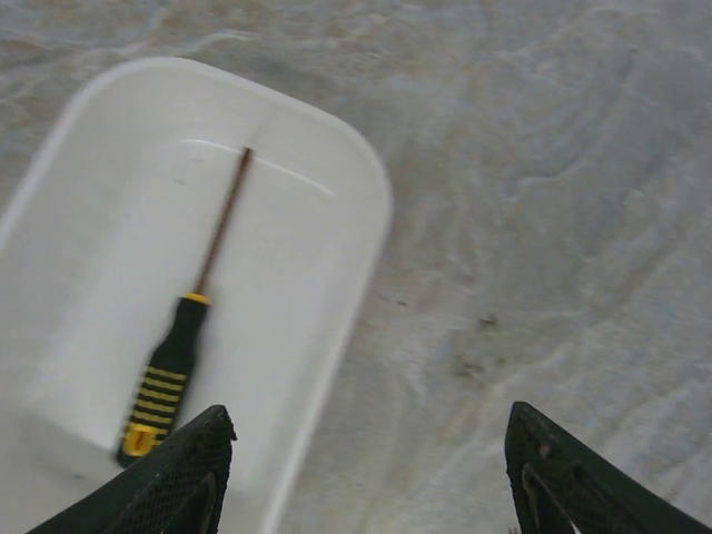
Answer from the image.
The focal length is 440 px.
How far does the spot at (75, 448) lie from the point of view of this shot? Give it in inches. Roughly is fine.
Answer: 9
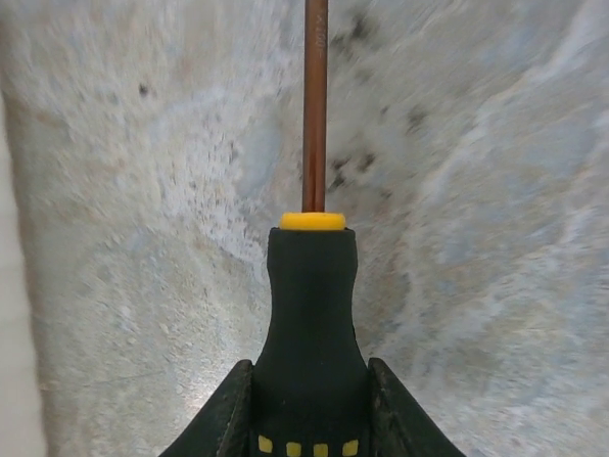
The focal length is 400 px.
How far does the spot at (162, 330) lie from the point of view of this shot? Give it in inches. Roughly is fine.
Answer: 5
